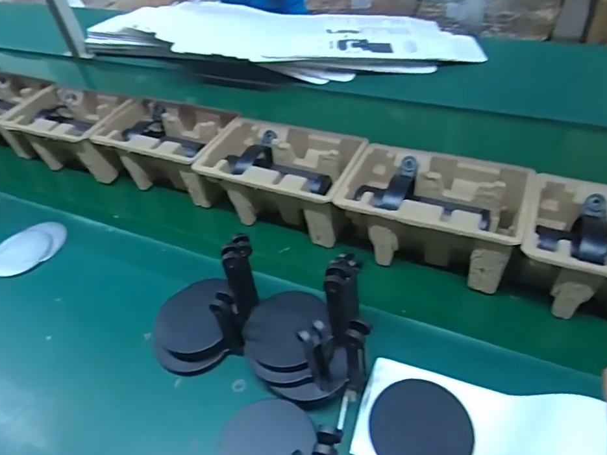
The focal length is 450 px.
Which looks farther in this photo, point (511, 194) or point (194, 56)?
point (194, 56)

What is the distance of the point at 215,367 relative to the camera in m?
0.538

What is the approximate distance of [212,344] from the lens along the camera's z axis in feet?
1.805

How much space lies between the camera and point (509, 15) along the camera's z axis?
1.713 meters

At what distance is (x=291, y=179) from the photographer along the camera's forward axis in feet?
2.032

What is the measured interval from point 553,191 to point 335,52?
62.1cm

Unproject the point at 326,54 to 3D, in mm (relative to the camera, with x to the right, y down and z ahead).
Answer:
(53, -391, 1021)

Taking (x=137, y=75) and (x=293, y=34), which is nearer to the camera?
(x=293, y=34)

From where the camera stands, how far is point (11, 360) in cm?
57.4

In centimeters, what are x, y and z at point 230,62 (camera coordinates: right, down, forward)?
(-17.1, -38.7, 106.1)

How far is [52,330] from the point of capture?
59.9 cm

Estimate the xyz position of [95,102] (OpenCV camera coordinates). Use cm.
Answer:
(-40.1, -24.0, 87.0)

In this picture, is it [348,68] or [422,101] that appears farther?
[422,101]

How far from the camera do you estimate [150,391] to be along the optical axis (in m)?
0.532

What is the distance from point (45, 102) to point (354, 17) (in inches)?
28.93

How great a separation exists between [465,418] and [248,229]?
41.8 centimetres

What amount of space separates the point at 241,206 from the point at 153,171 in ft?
0.684

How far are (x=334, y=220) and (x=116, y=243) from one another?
34.9 centimetres

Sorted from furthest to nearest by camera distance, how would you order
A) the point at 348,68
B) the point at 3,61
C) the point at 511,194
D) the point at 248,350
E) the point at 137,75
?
the point at 3,61 → the point at 137,75 → the point at 348,68 → the point at 511,194 → the point at 248,350

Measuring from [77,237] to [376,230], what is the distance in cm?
48.1

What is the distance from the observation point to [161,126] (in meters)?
0.804

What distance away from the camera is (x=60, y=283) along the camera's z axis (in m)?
0.661

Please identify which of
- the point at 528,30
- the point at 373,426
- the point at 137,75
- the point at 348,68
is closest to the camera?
the point at 373,426
